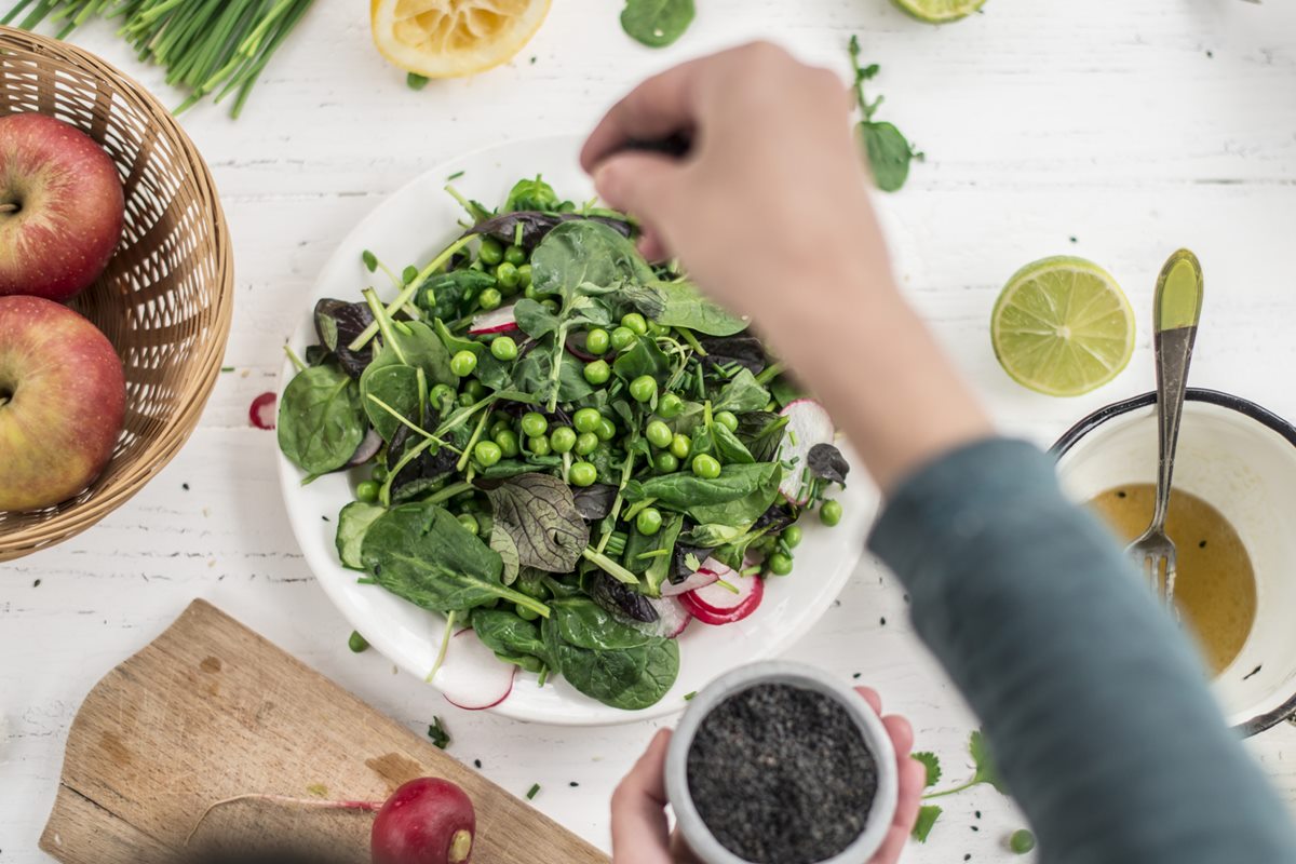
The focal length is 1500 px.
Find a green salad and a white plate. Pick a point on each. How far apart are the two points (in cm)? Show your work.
Green salad: pixel (557, 446), depth ~ 61.7 cm
White plate: pixel (419, 629), depth ~ 63.2 cm
Gap across the image ~ 9.7 cm
Depth gap = 63.2 - 61.7 = 1.5 cm
Total distance = sqrt(gap across the image**2 + depth gap**2) = sqrt(9.7**2 + 1.5**2) = 9.8 cm
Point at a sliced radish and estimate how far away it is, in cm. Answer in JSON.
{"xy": [801, 443], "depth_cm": 63.2}
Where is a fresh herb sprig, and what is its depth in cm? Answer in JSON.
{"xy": [880, 134], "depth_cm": 69.9}
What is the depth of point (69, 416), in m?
0.578
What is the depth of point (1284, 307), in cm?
71.0
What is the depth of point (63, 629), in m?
0.683
